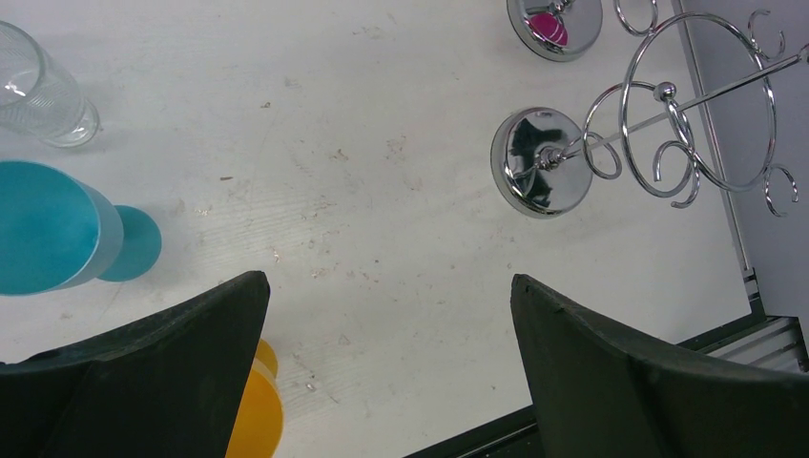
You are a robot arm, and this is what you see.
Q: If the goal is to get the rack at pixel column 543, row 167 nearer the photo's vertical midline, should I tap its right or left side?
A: right
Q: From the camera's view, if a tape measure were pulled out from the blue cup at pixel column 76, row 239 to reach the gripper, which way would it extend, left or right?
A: right
